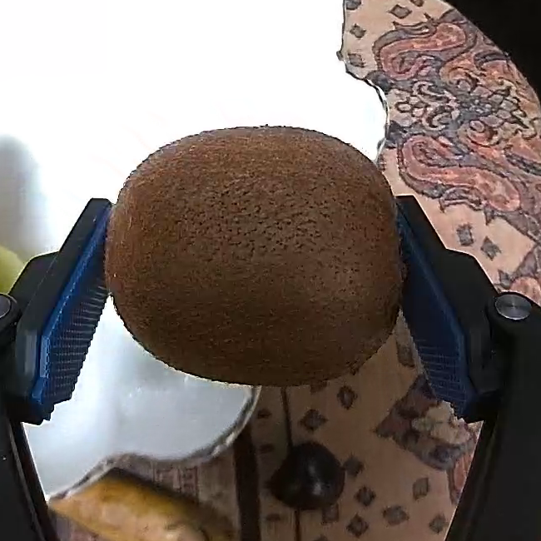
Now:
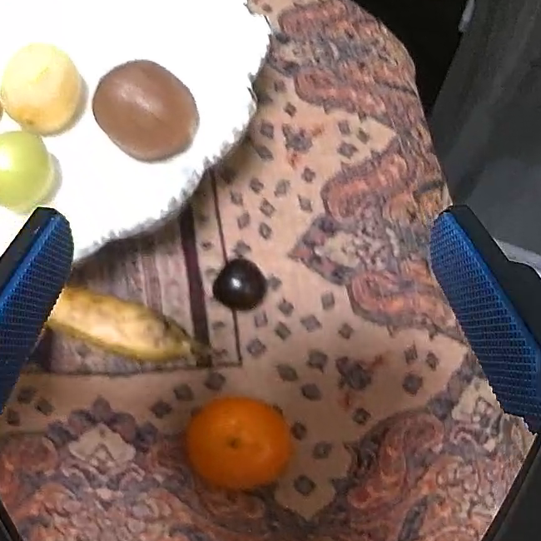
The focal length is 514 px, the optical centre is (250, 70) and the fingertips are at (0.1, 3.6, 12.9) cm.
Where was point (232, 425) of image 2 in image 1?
out of view
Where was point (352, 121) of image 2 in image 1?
[476, 225]
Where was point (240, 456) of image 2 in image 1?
out of view
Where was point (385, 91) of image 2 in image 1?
[521, 174]
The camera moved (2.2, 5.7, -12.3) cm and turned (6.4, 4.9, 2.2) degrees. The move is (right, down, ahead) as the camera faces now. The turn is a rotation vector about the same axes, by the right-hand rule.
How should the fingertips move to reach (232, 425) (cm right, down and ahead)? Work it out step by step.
Match in image 1: out of view, so can't triangulate
Depth ≈ 18.6 cm
Right of the camera ≈ -0.8 cm
Down from the camera ≈ 15.5 cm
From the fingertips = (right, down, depth) − fingertips = (-0.8, 15.5, 18.6) − (0.1, 3.6, 12.9) = (-0.9, 11.9, 5.7) cm
Is that point where the fingertips would close? no
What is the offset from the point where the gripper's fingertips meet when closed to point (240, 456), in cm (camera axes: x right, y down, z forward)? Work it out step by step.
Match in image 1: out of view, so can't triangulate
Depth ≈ 17.6 cm
Right of the camera ≈ -0.4 cm
Down from the camera ≈ 16.7 cm
From the fingertips = (right, down, depth) − fingertips = (-0.4, 16.7, 17.6) − (0.1, 3.6, 12.9) = (-0.5, 13.1, 4.7) cm
Is that point where the fingertips would close? no
